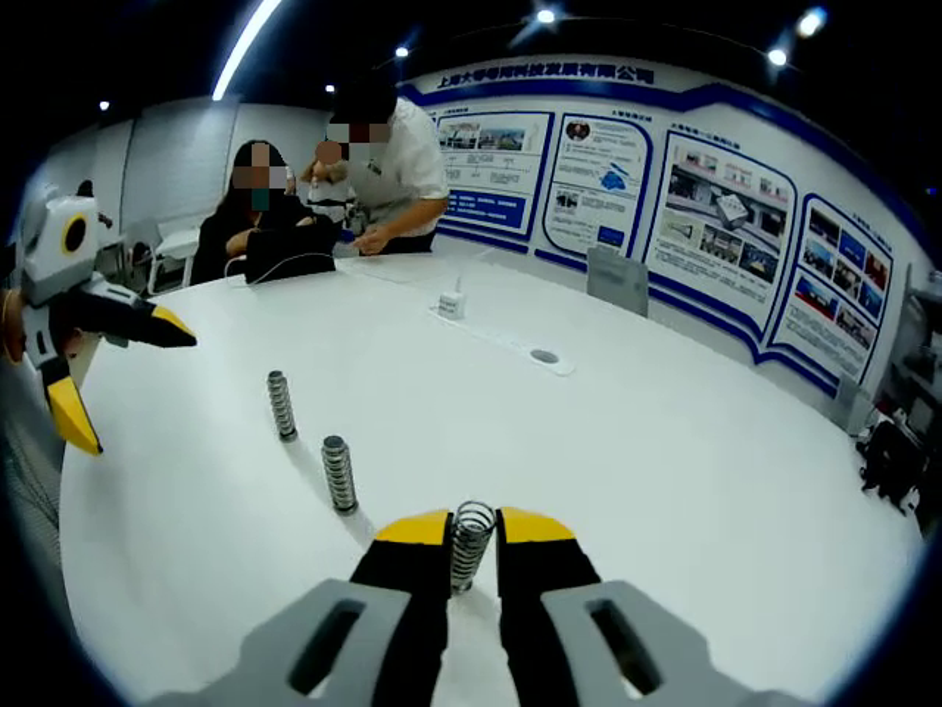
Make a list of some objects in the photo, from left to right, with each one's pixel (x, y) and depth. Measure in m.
1. black bag: [273, 254]; 0.546 m
2. blue white wall poster: [493, 162]; 2.113 m
3. blue white wall poster: [599, 173]; 1.679 m
4. gray plastic chair: [618, 280]; 1.279 m

